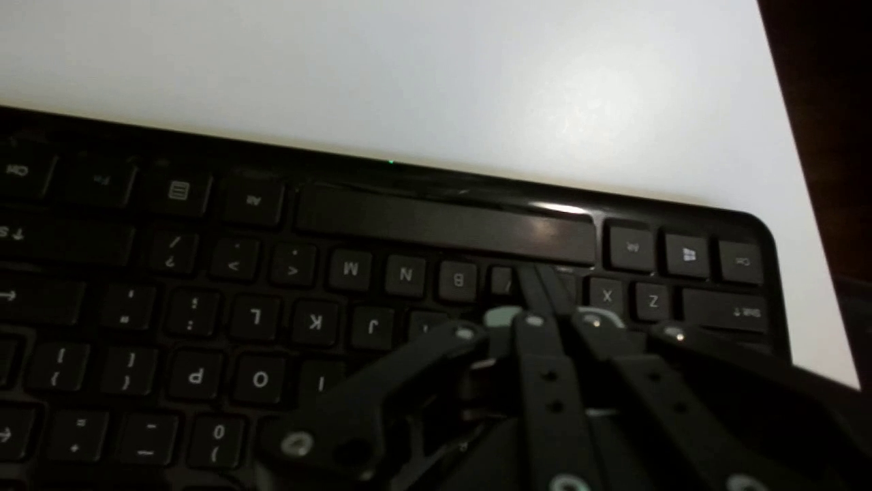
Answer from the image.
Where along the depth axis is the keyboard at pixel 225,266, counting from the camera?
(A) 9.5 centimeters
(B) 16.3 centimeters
(B)

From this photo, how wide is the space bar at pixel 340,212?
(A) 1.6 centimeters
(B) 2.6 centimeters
(A)

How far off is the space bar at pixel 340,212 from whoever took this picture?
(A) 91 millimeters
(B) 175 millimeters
(B)

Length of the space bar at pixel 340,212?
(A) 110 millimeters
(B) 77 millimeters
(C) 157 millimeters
(A)

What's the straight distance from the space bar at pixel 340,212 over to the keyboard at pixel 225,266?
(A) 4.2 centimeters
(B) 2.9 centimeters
(A)

